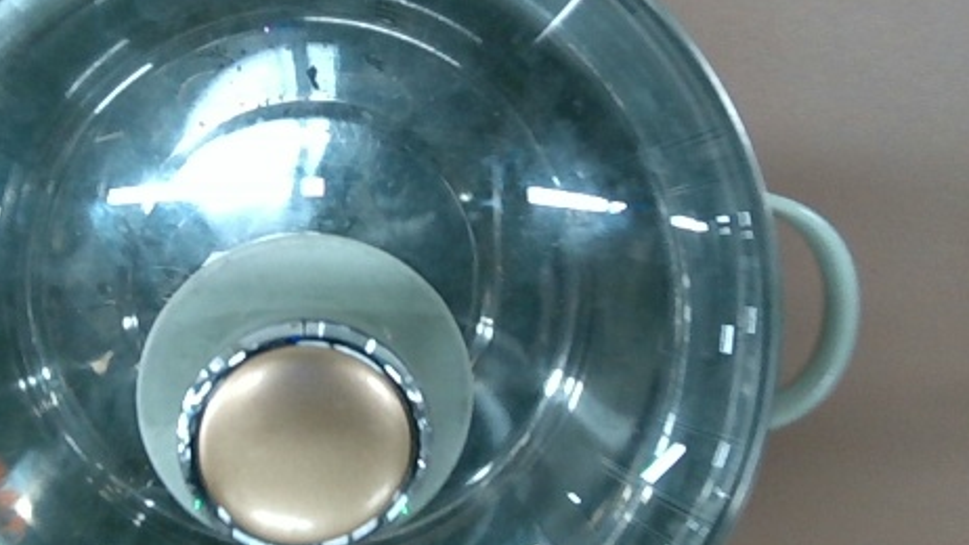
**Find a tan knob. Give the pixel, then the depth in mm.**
[303, 449], 144 millimeters

